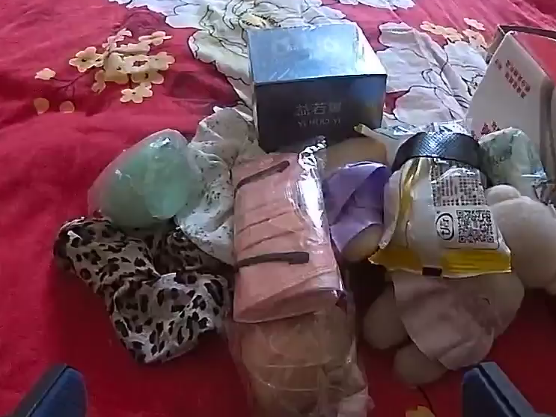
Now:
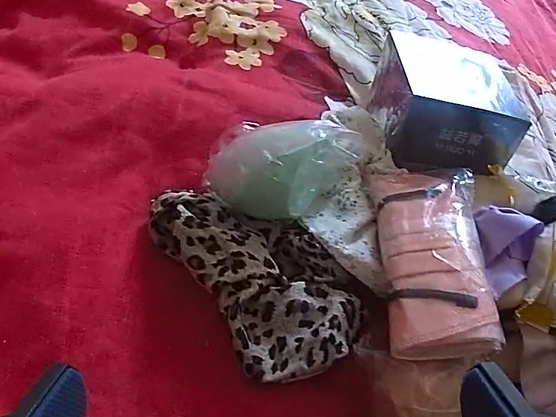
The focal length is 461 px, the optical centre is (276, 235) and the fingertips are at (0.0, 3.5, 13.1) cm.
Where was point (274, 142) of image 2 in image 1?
[125, 160]
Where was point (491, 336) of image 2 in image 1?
[324, 285]
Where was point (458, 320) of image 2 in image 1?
[290, 276]
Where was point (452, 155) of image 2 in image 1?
[318, 127]
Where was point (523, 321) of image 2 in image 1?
[392, 268]
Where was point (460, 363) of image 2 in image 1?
[312, 318]
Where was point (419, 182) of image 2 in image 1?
[274, 160]
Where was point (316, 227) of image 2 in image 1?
[185, 224]
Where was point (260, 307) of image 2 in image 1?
[138, 301]
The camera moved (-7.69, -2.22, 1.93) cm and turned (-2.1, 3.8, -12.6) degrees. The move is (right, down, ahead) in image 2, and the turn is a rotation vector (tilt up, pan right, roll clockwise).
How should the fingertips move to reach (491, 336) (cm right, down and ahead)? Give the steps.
Match in image 1: (324, 285)
Lens distortion: too large to triangulate
Estimated depth ≈ 15.6 cm
Right of the camera ≈ 8.0 cm
Down from the camera ≈ 3.8 cm
From the fingertips = (right, down, depth) - fingertips = (8.0, 3.8, 15.6) - (0.0, 3.5, 13.1) = (8.0, 0.3, 2.5) cm
Between the fingers? no
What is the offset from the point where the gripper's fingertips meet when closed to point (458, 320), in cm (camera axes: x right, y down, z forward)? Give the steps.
Match in image 1: (290, 276)
Lens distortion: large, but it has little effect on this depth
Corrected for the turn = (290, 276) rotated by (2.1, -3.8, 12.6) degrees = (252, 258)
Shift in x = 252 - 458 = -206 px
Pixels from centre = 252 - 276 = -24 px
Depth = (focal length * move right - pixels from centre * move ahead) / shift = (461 * (-7.69) - (-24) * 1.93) / (-206) = (-3545.09 - (-46.32)) / (-206) = -3498.77 / (-206) = 17.0 cm
Right of the camera ≈ 7.2 cm
Down from the camera ≈ 3.3 cm
From the fingertips = (right, down, depth) - fingertips = (7.2, 3.3, 17.0) - (0.0, 3.5, 13.1) = (7.2, -0.2, 3.9) cm
Between the fingers? no
